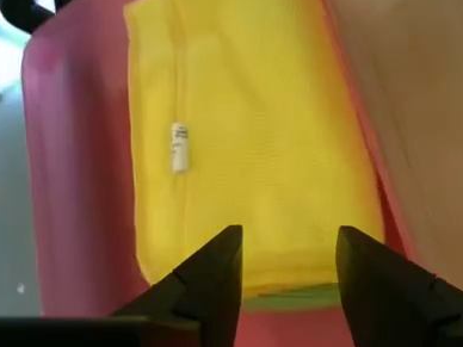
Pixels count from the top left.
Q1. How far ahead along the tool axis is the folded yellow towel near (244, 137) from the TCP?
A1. 6.5 cm.

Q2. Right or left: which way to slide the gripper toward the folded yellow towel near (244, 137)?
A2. Left.

